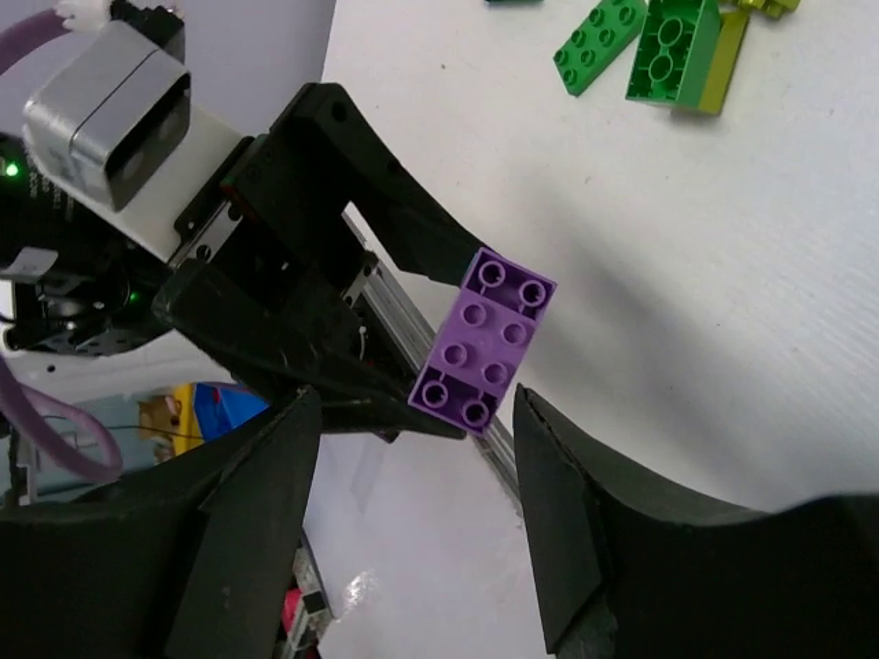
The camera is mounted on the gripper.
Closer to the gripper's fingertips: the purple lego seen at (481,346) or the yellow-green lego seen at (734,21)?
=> The purple lego.
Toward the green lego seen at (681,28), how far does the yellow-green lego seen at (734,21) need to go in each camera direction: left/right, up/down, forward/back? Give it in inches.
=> Left by 1.1 in, down by 0.3 in and back by 0.2 in.
